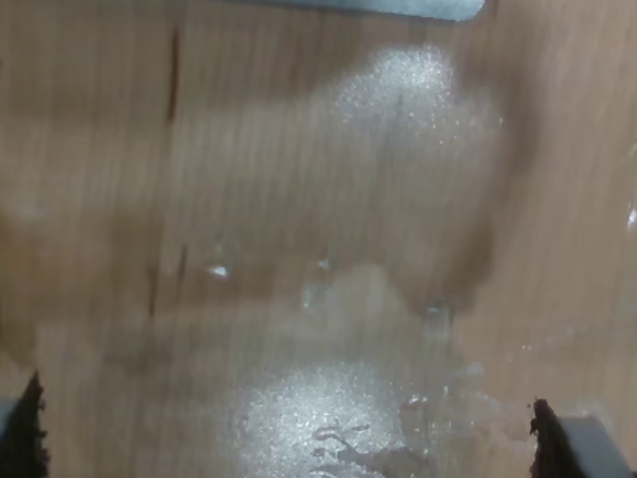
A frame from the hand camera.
The spot at pixel <492, 122> appears at a camera distance of 16.7 cm.
Between the spot at pixel <439, 362> and the spot at pixel <280, 358>, the distance is 3.2 cm.
The camera depth at the spot at pixel <170, 228> is 16.1 cm.
From where the picture was taken, the spot at pixel <280, 358> is about 17.1 cm away.
